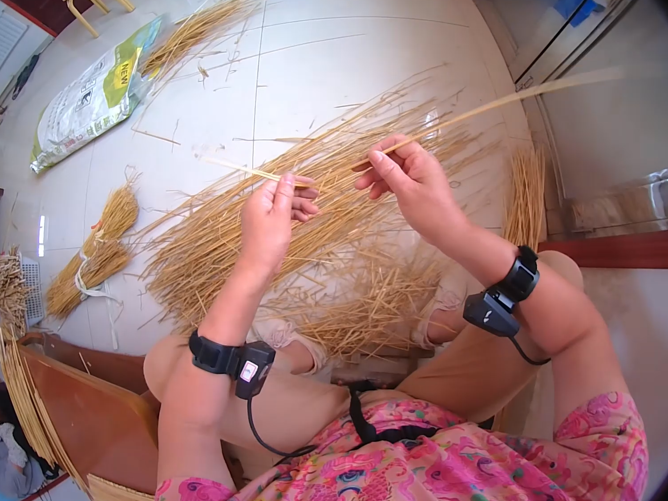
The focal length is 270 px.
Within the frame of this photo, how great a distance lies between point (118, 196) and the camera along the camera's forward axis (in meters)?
0.670

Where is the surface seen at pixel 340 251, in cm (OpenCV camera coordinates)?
(1.6, 0.2, 71.0)

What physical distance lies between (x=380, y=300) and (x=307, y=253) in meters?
0.217

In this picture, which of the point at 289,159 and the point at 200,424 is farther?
the point at 289,159

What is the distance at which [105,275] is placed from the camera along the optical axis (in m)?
0.683

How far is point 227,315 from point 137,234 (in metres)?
0.701

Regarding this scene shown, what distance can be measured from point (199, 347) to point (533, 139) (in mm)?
1008

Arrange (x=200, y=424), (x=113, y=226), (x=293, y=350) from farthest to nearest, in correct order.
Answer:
(x=113, y=226), (x=293, y=350), (x=200, y=424)

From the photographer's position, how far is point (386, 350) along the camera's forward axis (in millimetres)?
673

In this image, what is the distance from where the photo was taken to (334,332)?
27.05 inches

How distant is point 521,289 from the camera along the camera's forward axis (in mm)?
232

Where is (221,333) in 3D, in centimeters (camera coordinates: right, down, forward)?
(-12.1, 9.1, 27.0)

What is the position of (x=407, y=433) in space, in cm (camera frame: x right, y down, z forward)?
(10.1, 24.3, 29.7)

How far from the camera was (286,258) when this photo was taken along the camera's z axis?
69.3 cm

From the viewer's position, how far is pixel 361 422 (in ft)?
1.078

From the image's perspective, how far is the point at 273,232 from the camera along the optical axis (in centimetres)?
28.8

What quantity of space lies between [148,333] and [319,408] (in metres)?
0.661

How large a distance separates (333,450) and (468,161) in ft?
2.521

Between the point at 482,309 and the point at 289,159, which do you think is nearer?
the point at 482,309

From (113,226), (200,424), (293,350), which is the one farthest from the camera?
(113,226)

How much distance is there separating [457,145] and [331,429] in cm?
76.1

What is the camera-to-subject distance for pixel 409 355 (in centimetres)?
67.5
